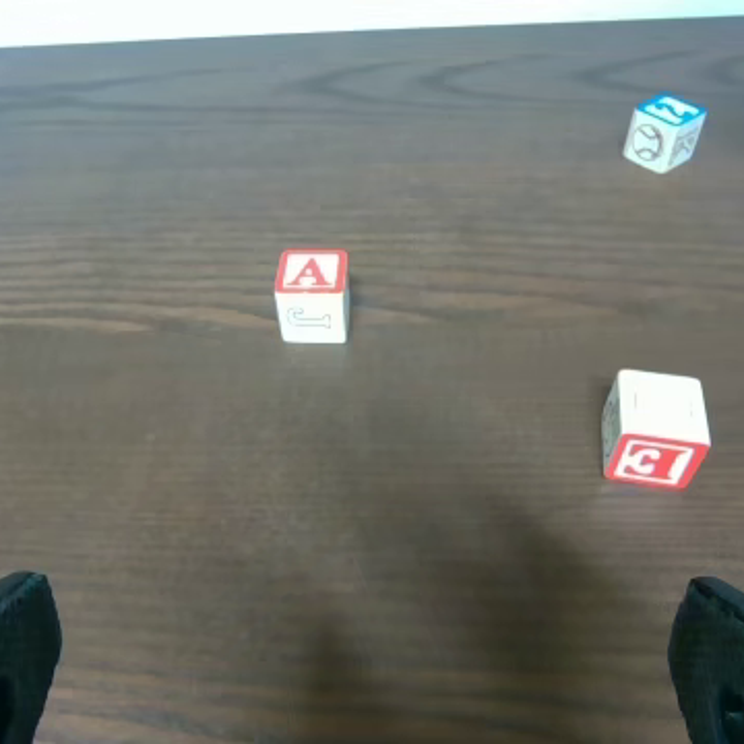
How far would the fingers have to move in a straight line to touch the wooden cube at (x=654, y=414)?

~178 millimetres

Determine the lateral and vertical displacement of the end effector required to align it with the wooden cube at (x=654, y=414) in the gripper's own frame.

right: 105 millimetres / down: 46 millimetres

